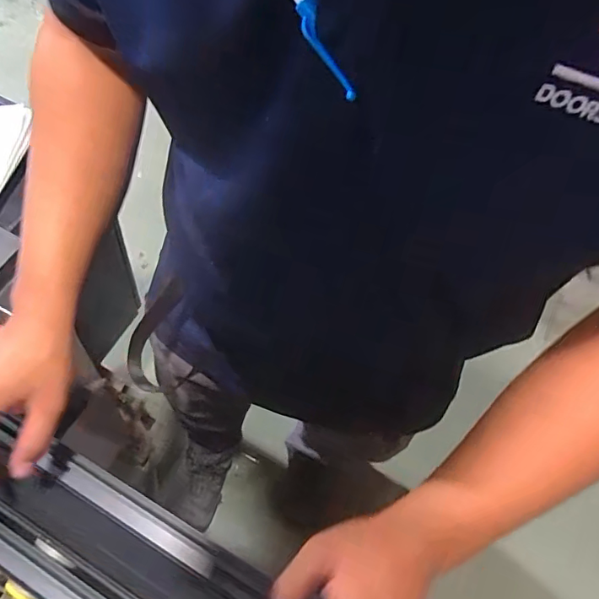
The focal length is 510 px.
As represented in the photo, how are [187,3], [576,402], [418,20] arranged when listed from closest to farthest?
[418,20]
[187,3]
[576,402]

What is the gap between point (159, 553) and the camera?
1.473ft

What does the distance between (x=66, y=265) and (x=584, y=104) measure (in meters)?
0.362

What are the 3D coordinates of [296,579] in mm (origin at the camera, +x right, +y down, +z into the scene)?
(-4, 209, 365)

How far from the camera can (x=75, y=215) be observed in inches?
16.27

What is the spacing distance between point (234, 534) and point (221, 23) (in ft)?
4.389

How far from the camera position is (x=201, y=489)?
127.0 centimetres

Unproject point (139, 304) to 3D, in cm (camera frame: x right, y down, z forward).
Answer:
(-37.4, 1.4, 112.0)

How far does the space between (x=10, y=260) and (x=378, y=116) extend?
525 millimetres

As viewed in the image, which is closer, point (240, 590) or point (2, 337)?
point (2, 337)

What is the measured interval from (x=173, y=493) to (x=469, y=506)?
1070mm

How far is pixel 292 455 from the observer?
1350 millimetres

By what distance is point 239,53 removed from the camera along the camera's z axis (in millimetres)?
255

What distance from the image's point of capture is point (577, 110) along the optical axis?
212 millimetres

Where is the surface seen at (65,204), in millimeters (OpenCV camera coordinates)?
(-200, -79, 409)

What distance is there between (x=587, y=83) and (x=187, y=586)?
1.492ft

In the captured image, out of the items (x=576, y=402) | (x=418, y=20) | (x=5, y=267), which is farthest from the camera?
(x=5, y=267)

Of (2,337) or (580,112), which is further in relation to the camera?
(2,337)

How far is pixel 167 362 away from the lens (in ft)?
2.100

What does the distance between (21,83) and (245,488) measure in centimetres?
214.5

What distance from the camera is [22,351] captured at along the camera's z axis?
37.8 centimetres

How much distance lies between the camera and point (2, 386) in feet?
1.184
